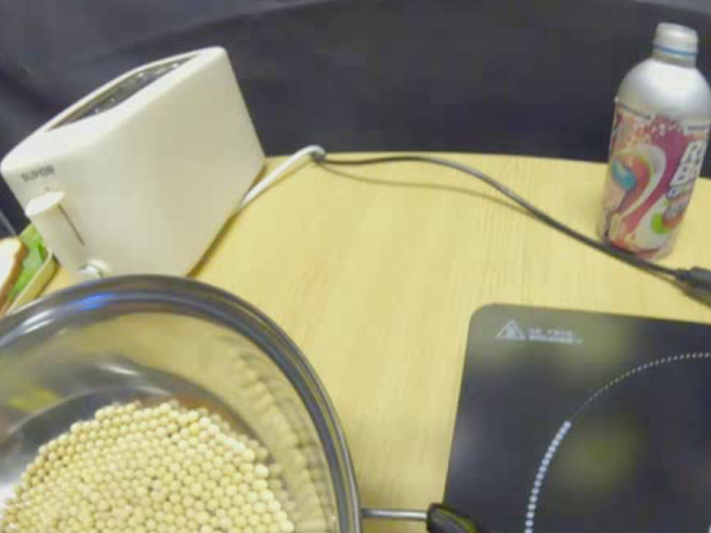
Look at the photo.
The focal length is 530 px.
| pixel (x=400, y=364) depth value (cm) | 31.8 |
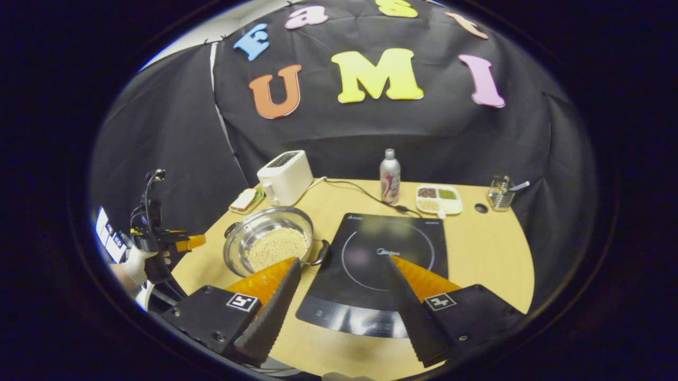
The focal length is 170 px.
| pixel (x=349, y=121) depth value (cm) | 68.9 |
